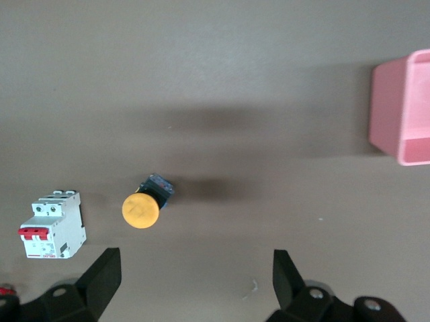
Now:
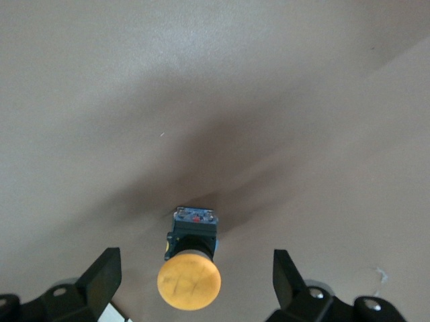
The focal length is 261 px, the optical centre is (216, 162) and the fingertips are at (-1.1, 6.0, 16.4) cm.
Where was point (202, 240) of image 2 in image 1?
[158, 196]
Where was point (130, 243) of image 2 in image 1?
[114, 179]
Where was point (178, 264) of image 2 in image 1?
[140, 197]
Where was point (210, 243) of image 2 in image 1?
[162, 201]
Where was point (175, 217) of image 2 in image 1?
[150, 177]
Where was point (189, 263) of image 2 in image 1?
[146, 200]
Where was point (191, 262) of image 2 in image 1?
[147, 199]
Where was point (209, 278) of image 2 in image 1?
[152, 213]
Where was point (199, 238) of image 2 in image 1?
[157, 194]
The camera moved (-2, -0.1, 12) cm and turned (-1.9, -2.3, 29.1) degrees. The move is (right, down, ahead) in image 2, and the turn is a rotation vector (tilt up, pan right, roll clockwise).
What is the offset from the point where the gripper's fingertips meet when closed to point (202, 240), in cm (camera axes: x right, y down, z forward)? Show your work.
Match in image 1: (158, 196)
Lens distortion: small
Without the rotation = (158, 196) rotated by (1.9, 2.3, -29.1) degrees = (190, 208)
Disparity in y = 208 - 240 = -32 px
Pixels from centre = 208 - 162 = 46 px
Depth = (focal length · move down - pixels from centre · move ahead) / disparity = (261 · (-0.1) - 46 · 12) / (-32) = (-26.1 - 552) / (-32) = -578.1 / (-32) = 18.1 cm
Right of the camera = (x - centre x) · depth / focal length = (202 - 216) · 18.1 / 261 = -1.0 cm
Down from the camera = (y - centre y) · depth / focal length = (240 - 162) · 18.1 / 261 = 5.4 cm
Offset = (right, down, depth) - fingertips = (-1.0, 5.4, 18.1) - (-1.1, 6.0, 16.4) = (0.1, -0.6, 1.7) cm
Between the fingers? no
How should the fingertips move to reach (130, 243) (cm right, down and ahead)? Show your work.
Match in image 1: (114, 179)
Lens distortion: small
Without the rotation = (114, 179) rotated by (1.9, 2.3, -29.1) degrees = (144, 215)
Disparity in y = 215 - 243 = -28 px
Pixels from centre = 215 - 162 = 53 px
Depth = (focal length · move down - pixels from centre · move ahead) / disparity = (261 · (-0.1) - 53 · 12) / (-28) = (-26.1 - 636) / (-28) = -662.1 / (-28) = 23.6 cm
Right of the camera ≈ -7.8 cm
Down from the camera ≈ 7.5 cm
Offset = (right, down, depth) - fingertips = (-7.8, 7.5, 23.6) - (-1.1, 6.0, 16.4) = (-6.7, 1.5, 7.2) cm
Between the fingers? no
